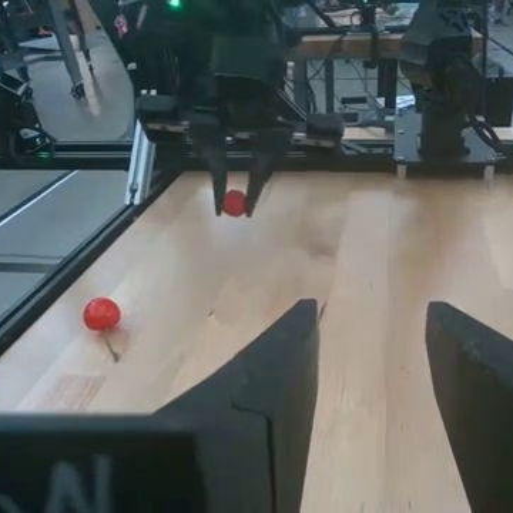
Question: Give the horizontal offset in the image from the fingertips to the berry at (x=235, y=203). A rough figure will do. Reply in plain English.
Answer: Approximately 9 cm to the left.

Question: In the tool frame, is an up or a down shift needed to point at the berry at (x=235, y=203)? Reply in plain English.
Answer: Go down.

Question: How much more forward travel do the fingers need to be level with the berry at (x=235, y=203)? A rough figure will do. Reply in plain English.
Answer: About 31 cm along the axis.

